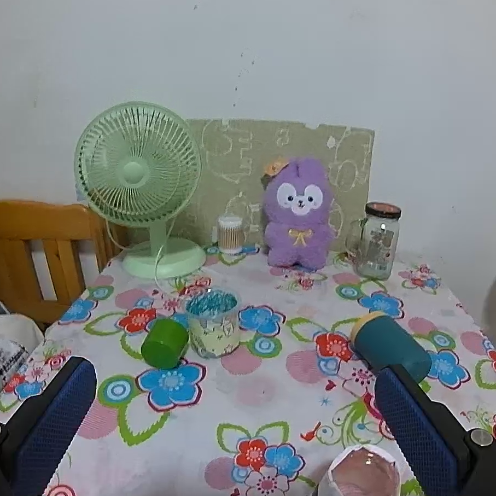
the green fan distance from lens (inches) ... 20.3
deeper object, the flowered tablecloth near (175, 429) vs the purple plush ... purple plush
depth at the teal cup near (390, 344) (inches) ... 14.6
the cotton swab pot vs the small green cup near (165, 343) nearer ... small green cup
